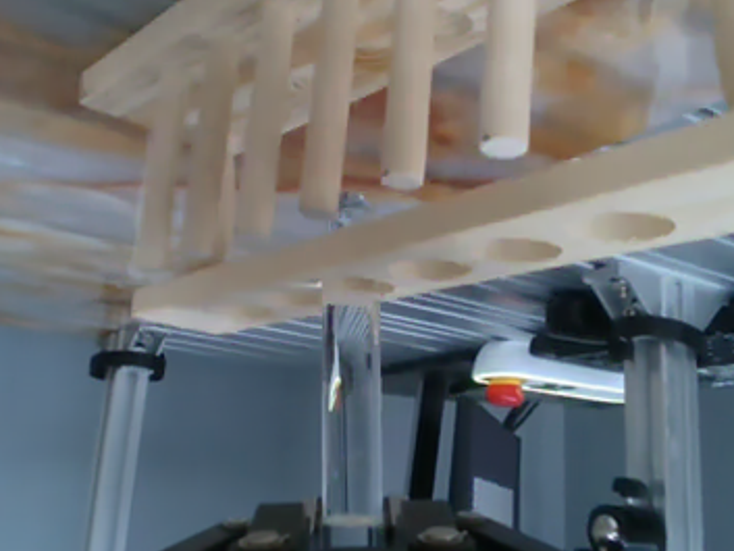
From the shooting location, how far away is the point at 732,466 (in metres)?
1.70

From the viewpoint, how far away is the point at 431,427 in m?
0.91

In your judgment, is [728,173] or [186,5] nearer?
[728,173]

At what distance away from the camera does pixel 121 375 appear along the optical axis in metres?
0.80

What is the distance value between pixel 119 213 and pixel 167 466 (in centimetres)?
61.0

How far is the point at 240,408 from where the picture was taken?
1.10 m

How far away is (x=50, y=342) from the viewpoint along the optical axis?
98.0 cm

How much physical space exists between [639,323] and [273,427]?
662mm

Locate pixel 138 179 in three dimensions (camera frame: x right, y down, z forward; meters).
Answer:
(-0.106, -0.044, 0.434)

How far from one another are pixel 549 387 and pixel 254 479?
44.8 cm

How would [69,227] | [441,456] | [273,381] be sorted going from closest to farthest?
[69,227] → [441,456] → [273,381]

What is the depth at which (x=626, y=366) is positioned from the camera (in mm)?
558

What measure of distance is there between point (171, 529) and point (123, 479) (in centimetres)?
29.2

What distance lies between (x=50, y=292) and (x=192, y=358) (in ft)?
1.27

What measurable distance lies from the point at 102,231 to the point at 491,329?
0.32m

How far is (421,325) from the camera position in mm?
724

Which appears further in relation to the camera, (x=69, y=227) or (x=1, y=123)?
(x=69, y=227)

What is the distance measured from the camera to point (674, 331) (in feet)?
1.74

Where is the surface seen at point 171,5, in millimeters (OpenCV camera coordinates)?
(-58, -81, 279)

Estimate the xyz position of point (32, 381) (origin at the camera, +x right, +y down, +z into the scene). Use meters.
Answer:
(-0.343, 0.109, 0.969)

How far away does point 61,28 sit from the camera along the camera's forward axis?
0.30 m

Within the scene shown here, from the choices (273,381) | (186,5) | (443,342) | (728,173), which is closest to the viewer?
(728,173)

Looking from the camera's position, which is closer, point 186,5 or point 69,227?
point 186,5
